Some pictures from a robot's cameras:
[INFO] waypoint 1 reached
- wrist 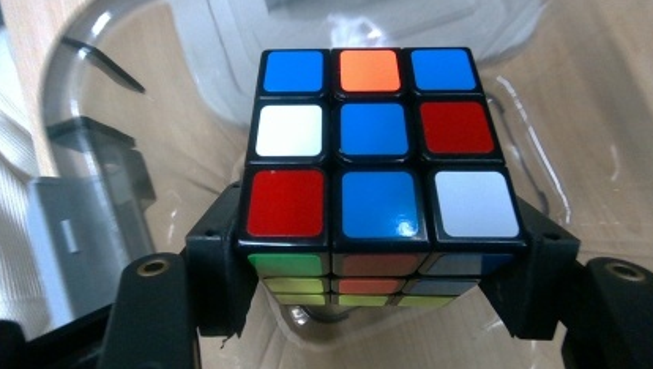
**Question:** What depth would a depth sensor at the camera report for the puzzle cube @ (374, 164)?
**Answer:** About 8 cm.

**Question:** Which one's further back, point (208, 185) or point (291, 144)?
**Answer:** Point (208, 185).

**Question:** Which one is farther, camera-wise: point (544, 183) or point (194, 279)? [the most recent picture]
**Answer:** Point (544, 183).

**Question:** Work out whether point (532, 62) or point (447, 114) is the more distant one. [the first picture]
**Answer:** Point (532, 62).

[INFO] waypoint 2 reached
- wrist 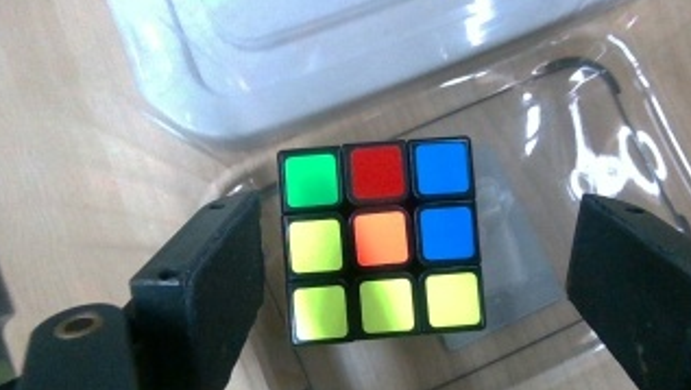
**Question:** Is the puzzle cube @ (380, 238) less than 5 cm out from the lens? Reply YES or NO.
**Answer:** NO.

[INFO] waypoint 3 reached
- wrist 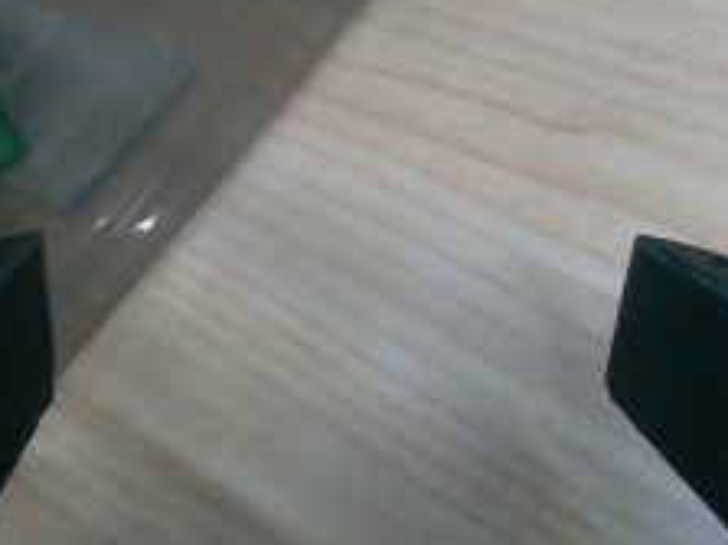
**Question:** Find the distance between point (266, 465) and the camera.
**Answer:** About 12 cm.

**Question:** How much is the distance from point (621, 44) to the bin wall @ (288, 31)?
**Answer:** About 8 cm.

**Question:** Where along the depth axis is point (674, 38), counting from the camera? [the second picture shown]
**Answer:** About 20 cm.

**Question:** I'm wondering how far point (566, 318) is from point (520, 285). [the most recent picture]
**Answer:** About 1 cm.

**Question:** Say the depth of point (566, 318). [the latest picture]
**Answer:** About 13 cm.

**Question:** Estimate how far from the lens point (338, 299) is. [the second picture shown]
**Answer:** About 13 cm.

